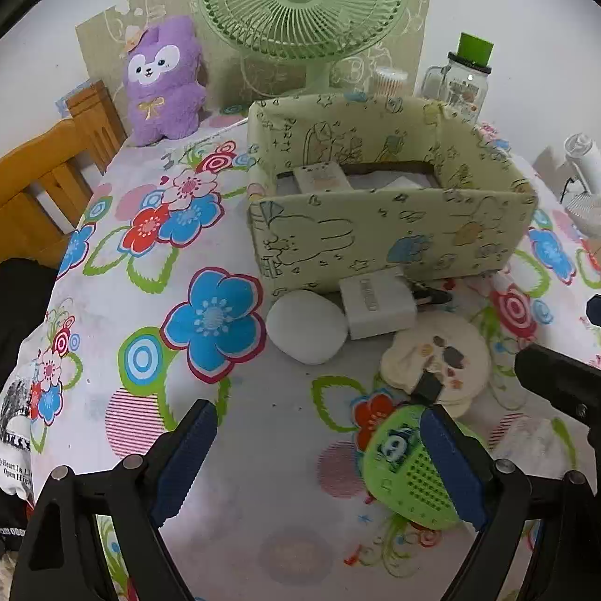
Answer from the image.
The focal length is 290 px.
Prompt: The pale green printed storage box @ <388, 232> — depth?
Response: roughly 15.6 centimeters

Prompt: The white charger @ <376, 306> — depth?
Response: roughly 18.2 centimeters

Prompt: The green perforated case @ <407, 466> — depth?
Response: roughly 15.8 centimeters

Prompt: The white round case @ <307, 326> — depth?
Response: roughly 18.9 centimeters

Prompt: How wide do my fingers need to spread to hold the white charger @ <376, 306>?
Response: roughly 4.7 centimeters

